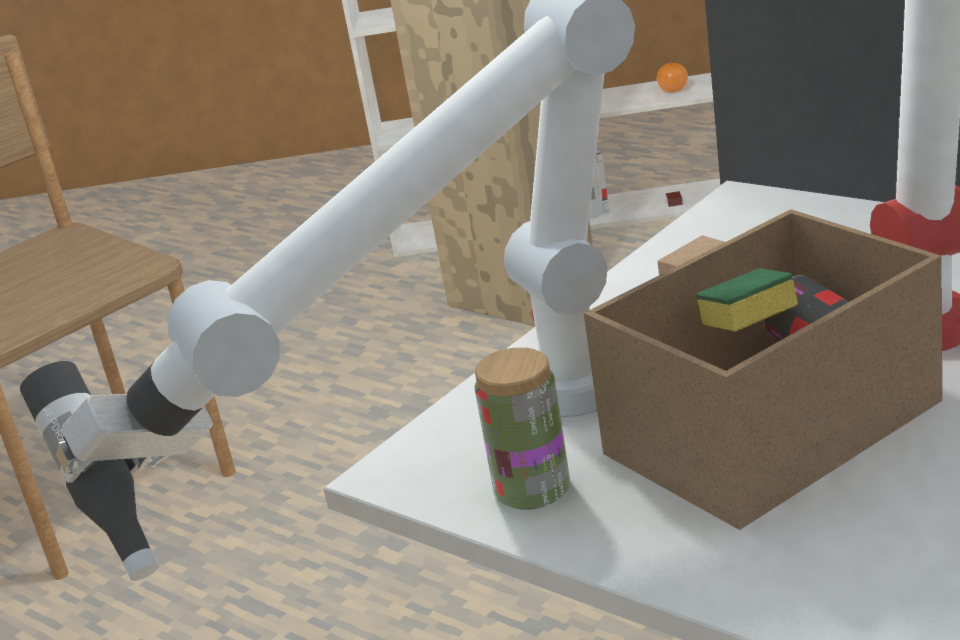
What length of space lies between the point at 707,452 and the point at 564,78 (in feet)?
1.32

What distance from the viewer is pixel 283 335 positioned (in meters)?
3.28

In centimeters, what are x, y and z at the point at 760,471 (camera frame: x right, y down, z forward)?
(26.6, 14.3, 134.0)

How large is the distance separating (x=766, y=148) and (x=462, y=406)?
0.67 metres

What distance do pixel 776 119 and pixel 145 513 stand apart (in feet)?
4.71

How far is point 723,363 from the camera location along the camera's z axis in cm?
155.9

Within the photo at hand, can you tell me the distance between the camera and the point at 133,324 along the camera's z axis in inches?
136.42

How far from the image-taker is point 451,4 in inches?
112.12

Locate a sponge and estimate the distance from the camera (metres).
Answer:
(747, 299), 1.430 metres

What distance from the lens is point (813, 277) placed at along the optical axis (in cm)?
156.4

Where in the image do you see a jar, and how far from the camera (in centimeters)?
(522, 428), 137.9 centimeters

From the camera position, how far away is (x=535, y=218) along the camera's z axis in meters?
1.51

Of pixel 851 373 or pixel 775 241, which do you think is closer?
pixel 851 373

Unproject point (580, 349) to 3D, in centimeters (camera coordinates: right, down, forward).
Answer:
(11.1, 3.3, 156.1)

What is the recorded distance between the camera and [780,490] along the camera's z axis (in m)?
1.37

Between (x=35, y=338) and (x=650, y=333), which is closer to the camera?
(x=650, y=333)

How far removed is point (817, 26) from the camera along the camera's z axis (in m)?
1.88

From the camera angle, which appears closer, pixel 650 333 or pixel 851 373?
pixel 851 373

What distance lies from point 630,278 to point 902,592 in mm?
705
